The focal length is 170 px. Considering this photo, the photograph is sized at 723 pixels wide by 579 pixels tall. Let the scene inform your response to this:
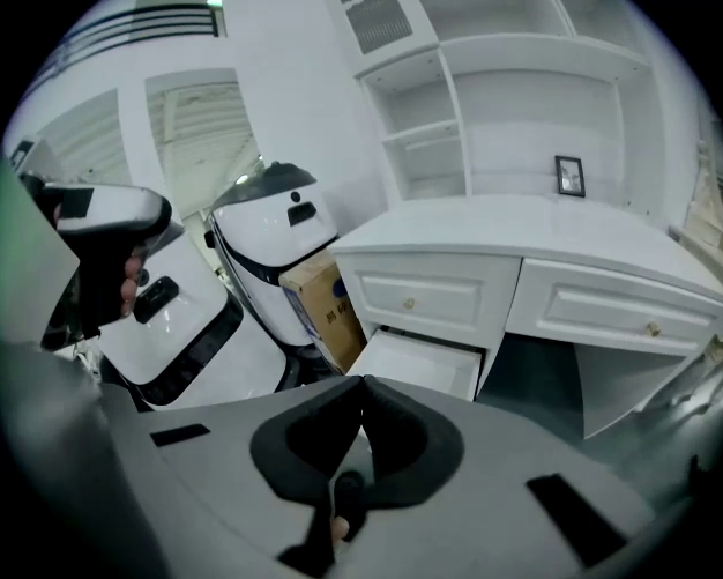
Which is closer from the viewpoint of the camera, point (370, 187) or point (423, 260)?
point (423, 260)

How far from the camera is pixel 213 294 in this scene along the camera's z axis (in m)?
0.554

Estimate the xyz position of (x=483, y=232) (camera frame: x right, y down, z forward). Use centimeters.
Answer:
(22.4, -10.4, 27.6)

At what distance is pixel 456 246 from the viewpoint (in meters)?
0.263

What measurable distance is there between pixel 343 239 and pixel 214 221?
2.380 ft

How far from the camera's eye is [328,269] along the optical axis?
55.7 cm

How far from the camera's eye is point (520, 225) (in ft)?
0.878

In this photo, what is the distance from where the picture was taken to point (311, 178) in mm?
814

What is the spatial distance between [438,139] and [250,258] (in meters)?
0.973

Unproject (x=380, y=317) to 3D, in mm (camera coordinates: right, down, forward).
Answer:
(52, 76, 475)

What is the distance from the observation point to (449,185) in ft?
2.204

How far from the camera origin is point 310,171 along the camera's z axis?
1.051m

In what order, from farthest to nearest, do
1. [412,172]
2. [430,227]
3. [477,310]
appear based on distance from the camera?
1. [412,172]
2. [430,227]
3. [477,310]

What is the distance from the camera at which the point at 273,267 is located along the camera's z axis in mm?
724

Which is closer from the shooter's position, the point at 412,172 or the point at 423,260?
the point at 423,260

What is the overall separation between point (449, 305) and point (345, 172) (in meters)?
0.974

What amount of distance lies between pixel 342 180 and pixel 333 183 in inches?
3.19
